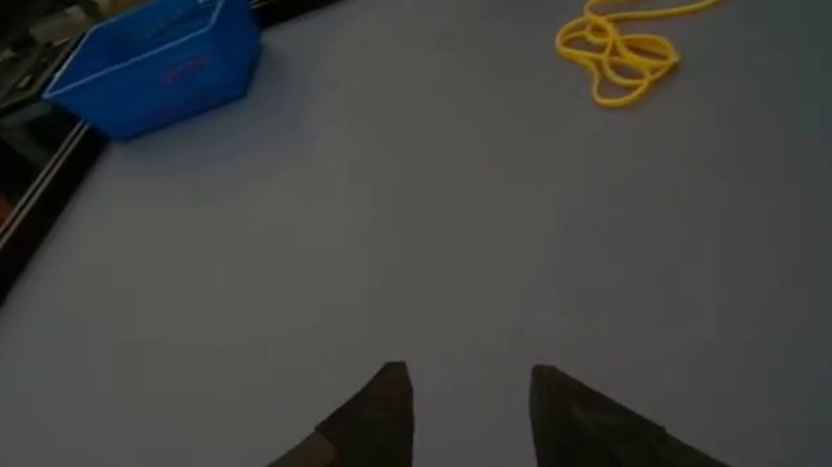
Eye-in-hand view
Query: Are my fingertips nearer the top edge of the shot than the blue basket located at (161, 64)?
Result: no
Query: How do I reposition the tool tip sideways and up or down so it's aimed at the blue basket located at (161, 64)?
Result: 0.20 metres left, 0.09 metres up
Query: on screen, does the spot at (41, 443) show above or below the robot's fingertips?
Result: below
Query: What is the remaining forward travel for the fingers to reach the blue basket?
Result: 0.31 metres
